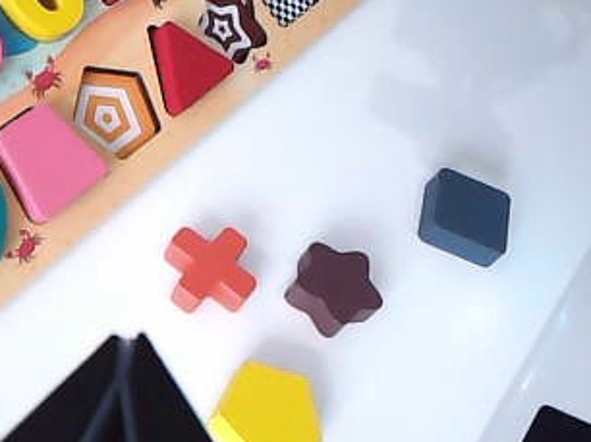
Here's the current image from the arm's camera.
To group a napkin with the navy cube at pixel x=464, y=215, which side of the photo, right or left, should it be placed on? right
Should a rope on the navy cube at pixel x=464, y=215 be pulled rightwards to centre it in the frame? no
